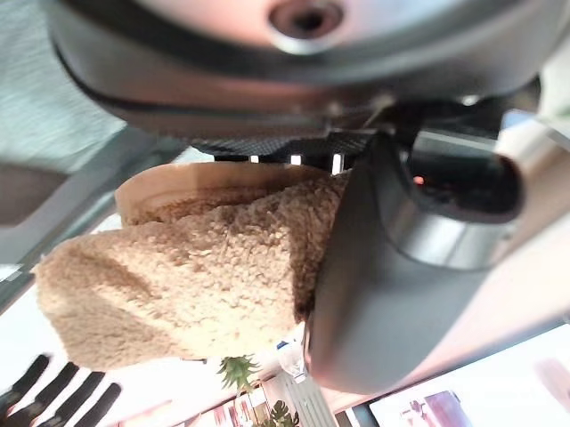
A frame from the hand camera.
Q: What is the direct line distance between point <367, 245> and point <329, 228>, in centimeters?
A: About 2.1 centimeters, straight-line.
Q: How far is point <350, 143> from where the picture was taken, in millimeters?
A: I'd estimate 75 millimeters.
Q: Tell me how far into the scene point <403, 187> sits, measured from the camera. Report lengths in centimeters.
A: That's 5.5 centimeters.
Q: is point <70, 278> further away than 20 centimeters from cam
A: no
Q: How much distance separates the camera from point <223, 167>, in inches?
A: 3.7 inches from the camera.
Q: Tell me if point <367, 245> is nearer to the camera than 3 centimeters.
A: no
